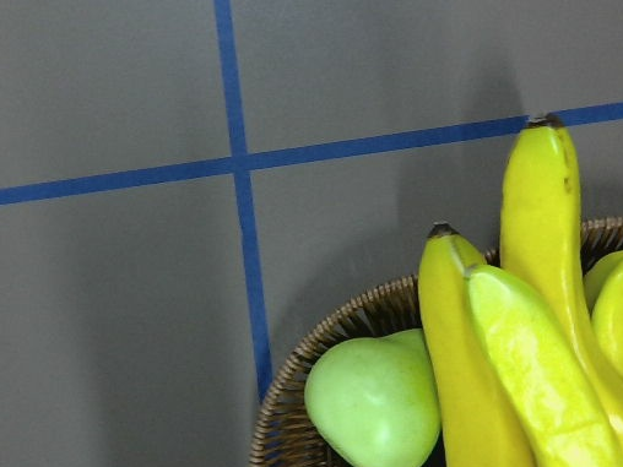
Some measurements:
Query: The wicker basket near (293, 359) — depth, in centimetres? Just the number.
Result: 30.5
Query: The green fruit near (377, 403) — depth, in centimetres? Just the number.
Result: 26.8
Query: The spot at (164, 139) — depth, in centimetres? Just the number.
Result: 34.8
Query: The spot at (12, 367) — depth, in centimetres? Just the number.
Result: 35.0
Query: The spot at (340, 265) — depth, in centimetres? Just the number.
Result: 34.7
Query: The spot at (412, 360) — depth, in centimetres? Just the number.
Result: 28.4
